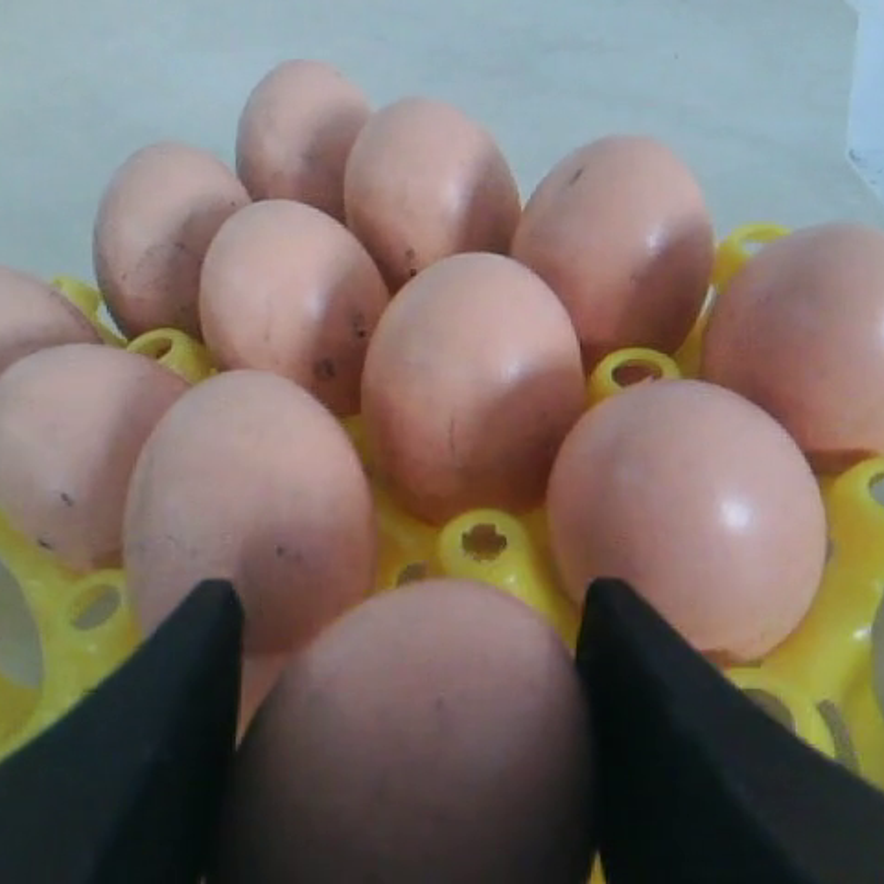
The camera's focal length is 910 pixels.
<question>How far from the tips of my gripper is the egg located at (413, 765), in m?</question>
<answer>0.031</answer>
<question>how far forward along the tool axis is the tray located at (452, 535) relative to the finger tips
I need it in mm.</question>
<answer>35</answer>
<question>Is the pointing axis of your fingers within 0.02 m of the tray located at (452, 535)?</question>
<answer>yes</answer>
